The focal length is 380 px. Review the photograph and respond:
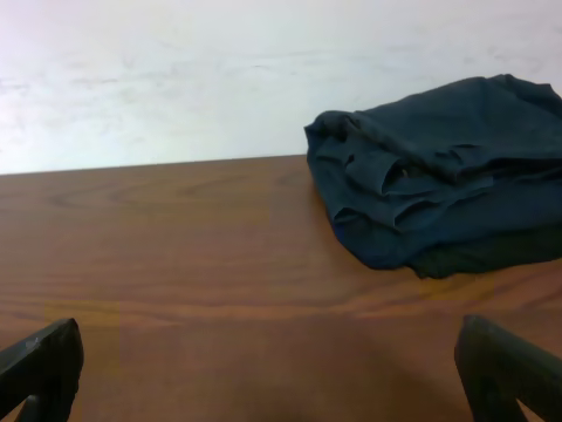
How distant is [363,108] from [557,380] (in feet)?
1.81

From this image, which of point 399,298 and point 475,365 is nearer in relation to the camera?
point 475,365

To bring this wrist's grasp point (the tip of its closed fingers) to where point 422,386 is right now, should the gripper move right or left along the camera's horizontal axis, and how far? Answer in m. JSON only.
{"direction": "right", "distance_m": 0.101}

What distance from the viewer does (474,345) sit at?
0.288ft

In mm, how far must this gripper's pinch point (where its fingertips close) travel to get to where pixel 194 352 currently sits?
226

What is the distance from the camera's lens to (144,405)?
26.2 cm

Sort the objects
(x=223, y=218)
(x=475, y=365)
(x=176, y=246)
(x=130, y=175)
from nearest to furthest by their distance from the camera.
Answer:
(x=475, y=365) < (x=176, y=246) < (x=223, y=218) < (x=130, y=175)

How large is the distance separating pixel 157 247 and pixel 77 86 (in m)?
0.31

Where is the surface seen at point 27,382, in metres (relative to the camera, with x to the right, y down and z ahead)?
(-0.051, 0.034, 0.073)

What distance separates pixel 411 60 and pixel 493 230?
31.0 centimetres

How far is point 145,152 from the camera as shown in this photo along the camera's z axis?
61.3 centimetres

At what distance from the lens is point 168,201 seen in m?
0.52

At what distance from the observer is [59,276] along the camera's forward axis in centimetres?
38.7

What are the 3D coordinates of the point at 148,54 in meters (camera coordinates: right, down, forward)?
(-0.192, -0.225, 0.536)

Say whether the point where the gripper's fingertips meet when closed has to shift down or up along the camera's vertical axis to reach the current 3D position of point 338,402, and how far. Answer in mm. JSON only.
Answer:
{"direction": "down", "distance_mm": 95}

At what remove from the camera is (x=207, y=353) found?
0.30m

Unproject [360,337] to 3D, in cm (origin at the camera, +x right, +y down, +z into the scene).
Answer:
(6.2, 10.0, 30.3)

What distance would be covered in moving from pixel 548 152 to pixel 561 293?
0.399 feet

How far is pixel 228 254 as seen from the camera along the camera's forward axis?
404mm

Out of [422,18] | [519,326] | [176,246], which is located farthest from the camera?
[422,18]

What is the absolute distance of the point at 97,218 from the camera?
1.592ft

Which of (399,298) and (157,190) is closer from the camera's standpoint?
(399,298)

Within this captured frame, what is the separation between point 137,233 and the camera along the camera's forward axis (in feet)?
1.48

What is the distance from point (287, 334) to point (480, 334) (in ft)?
0.78

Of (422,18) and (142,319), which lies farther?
(422,18)

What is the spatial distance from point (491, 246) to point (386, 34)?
1.089ft

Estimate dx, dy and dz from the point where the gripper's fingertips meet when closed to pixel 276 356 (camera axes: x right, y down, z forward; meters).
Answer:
(0.001, 0.077, 0.196)
